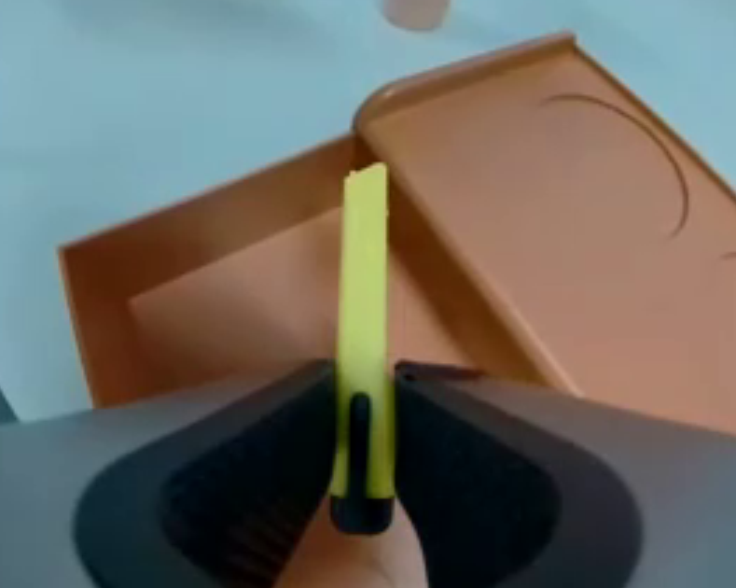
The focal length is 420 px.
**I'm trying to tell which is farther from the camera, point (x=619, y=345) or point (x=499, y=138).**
Point (x=499, y=138)

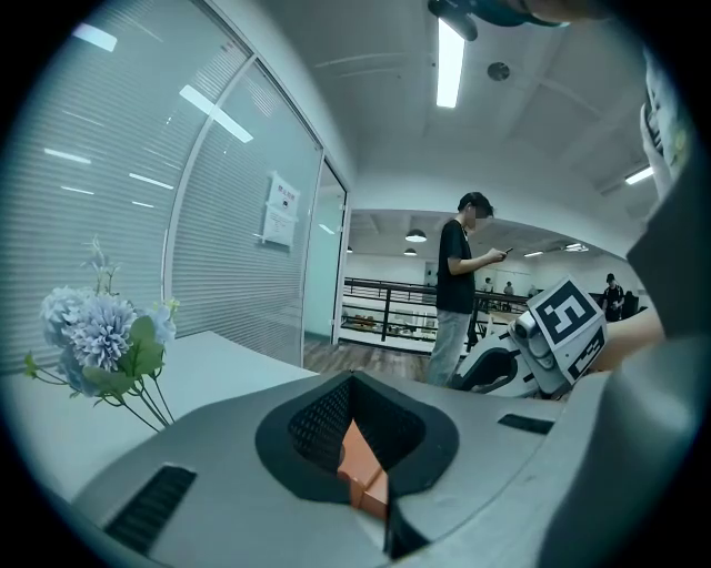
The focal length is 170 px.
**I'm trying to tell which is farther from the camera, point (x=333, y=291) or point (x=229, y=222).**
Point (x=333, y=291)

